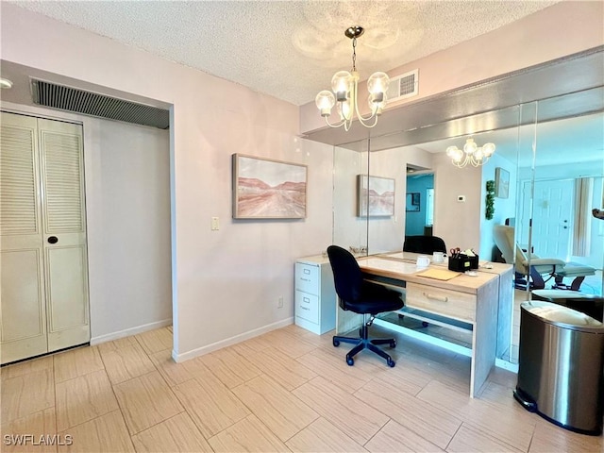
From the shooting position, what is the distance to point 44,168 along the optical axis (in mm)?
2408

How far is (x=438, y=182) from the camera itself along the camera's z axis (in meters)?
2.82

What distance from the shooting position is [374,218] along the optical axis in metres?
3.39

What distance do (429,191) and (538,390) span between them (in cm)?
182

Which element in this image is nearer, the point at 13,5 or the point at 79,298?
the point at 13,5

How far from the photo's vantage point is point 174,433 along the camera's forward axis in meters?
1.62

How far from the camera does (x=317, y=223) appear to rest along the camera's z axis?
3.46 meters

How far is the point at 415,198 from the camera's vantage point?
2982mm

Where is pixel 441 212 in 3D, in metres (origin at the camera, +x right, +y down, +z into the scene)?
(1.42, -0.14, 2.79)

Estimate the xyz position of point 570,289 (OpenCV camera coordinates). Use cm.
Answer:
(210, 49, 215)

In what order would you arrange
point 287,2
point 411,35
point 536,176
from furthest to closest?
point 536,176 → point 411,35 → point 287,2

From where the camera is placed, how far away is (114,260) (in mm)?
2781

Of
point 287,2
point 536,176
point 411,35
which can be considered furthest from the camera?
point 536,176

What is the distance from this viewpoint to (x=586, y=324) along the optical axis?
1658 millimetres

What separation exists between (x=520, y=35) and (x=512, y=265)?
5.63 feet

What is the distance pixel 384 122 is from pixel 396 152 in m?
0.55

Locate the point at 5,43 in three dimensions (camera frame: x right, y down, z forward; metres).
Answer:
(-1.73, -1.06, 1.60)

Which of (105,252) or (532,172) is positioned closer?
(532,172)

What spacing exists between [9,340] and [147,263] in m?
1.17

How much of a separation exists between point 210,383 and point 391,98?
268 centimetres

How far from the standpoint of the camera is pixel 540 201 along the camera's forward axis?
2.24m

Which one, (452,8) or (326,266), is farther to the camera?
(326,266)

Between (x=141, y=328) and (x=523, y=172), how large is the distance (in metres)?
3.94
